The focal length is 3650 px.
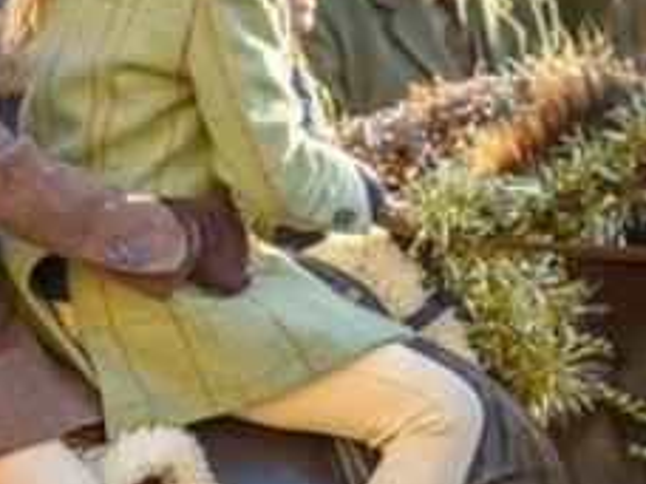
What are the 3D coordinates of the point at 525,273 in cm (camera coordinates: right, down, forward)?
(36, 6, 654)

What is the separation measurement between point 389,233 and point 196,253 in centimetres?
59

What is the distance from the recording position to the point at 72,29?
621cm

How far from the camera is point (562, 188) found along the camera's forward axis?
6.69 meters

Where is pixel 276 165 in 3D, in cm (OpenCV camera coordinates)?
(-8, -13, 608)

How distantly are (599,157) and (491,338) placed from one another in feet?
1.46

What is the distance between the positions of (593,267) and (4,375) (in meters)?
1.30

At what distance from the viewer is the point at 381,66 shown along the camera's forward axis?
9296 millimetres

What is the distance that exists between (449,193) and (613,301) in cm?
44

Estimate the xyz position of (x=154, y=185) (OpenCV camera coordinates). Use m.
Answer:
(-0.29, -0.10, 6.23)

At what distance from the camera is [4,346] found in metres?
6.01

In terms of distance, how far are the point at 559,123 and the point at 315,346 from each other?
939 mm

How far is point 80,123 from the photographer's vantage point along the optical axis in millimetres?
6226

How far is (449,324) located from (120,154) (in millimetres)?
686

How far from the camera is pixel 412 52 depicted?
9299mm

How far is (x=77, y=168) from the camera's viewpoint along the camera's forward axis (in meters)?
6.09

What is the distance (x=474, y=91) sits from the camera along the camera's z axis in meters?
6.91

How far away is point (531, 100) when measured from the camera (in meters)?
6.85
